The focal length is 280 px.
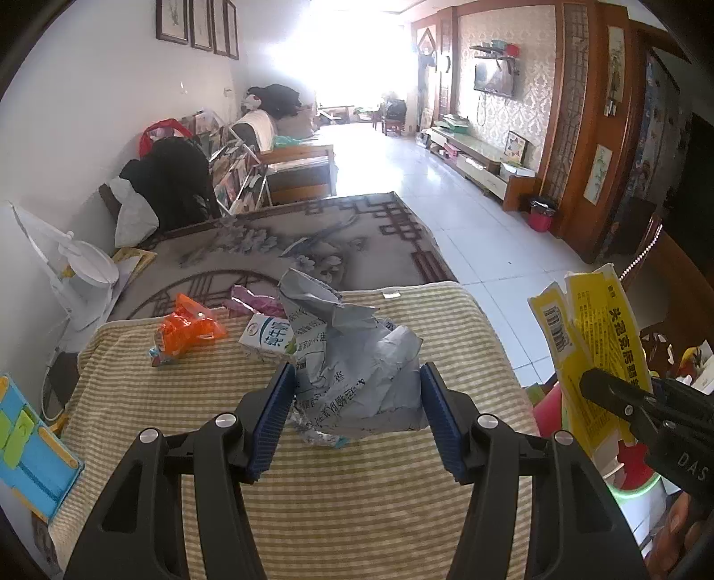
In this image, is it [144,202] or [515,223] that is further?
[515,223]

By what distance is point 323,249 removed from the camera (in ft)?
1.707

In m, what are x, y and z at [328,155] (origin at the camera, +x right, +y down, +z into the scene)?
(-0.212, -1.061, 1.811)

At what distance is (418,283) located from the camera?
444 mm

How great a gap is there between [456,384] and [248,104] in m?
3.251

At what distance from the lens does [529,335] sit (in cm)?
124.9

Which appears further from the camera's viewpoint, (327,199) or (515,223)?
(515,223)

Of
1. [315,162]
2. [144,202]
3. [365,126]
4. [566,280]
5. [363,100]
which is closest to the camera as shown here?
[566,280]

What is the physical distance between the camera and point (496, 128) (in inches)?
93.20

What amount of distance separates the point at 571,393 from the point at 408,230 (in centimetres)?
48.7

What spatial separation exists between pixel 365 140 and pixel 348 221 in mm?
4144

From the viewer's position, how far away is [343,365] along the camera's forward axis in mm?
99

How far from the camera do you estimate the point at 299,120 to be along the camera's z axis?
2.680 meters

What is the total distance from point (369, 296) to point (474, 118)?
353.7 centimetres

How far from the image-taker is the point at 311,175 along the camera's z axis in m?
1.891

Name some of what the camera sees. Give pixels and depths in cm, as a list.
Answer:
- striped tabletop (357, 512): 21.4 cm
- orange packet (187, 330): 33.8 cm
- crumpled grey wrapper (357, 379): 9.6 cm
- small milk box (267, 336): 32.9 cm
- pink wrapper (254, 304): 38.2 cm

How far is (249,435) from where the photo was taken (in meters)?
0.071

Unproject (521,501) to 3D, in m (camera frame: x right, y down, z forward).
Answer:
(0.179, 0.218, 0.198)
